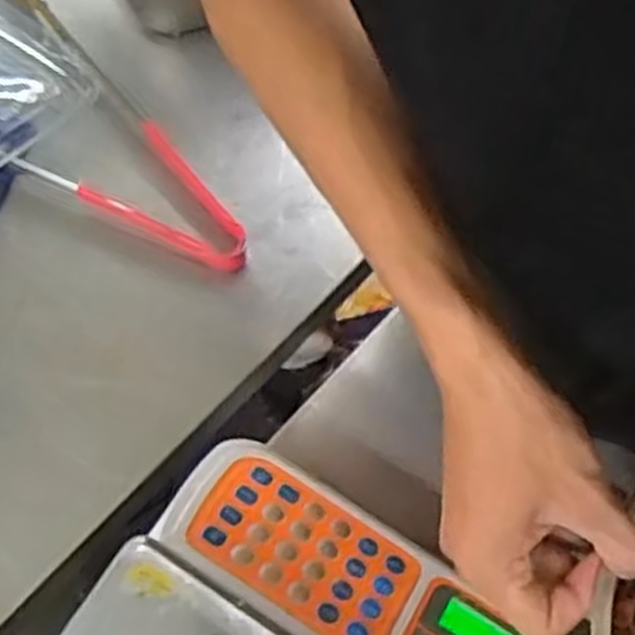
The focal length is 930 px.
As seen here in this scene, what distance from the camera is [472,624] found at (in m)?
0.509

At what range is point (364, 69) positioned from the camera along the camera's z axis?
0.438 m

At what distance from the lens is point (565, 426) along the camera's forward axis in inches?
15.63

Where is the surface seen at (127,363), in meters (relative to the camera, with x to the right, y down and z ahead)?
(-0.131, 0.032, 0.637)

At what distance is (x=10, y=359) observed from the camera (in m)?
0.639

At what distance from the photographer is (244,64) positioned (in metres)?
0.466

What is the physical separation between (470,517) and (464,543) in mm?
13

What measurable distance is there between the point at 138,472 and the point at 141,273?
0.476 ft

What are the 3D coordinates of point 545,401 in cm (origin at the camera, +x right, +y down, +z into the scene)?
(9.7, 3.6, 39.8)

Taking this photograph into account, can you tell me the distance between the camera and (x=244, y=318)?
2.094 ft

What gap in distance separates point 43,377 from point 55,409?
26mm

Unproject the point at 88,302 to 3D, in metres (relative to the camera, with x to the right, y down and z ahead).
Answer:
(-0.162, -0.010, 0.655)

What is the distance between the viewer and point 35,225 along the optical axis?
2.186 ft

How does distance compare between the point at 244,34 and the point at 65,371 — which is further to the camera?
the point at 65,371

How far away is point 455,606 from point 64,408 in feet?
0.951

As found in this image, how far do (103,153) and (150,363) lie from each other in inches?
6.40

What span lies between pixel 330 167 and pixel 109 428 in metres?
0.273

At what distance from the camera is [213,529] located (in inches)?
19.78

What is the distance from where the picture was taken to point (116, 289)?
0.659 metres

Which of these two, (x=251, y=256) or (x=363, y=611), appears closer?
(x=363, y=611)
